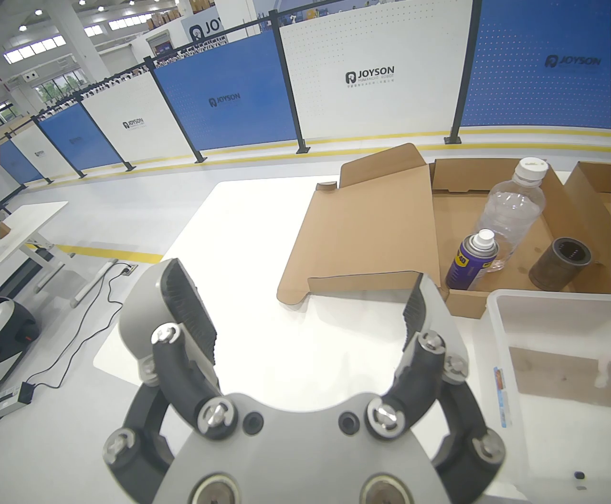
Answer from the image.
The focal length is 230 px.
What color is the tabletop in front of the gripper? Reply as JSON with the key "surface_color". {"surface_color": "white"}
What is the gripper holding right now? Nothing
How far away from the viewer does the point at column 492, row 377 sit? 27.7 centimetres
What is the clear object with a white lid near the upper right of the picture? A plastic bottle
